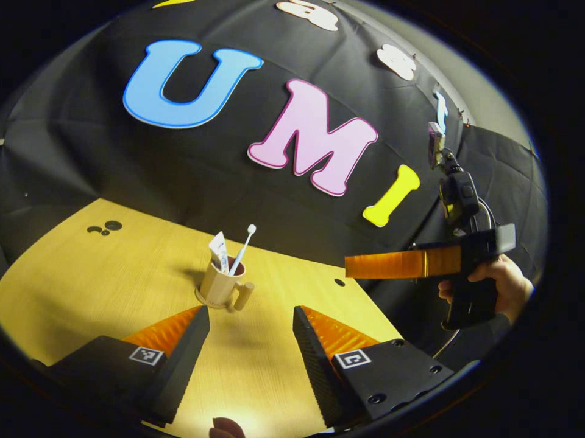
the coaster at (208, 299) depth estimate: 35.2 centimeters.
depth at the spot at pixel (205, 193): 52.3 centimeters.
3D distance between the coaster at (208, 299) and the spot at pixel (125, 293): 17.6 centimeters.
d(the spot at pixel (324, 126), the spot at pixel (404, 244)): 79.1 centimeters.
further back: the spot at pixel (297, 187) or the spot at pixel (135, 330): The spot at pixel (297, 187).
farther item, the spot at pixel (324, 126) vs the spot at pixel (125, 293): The spot at pixel (324, 126).
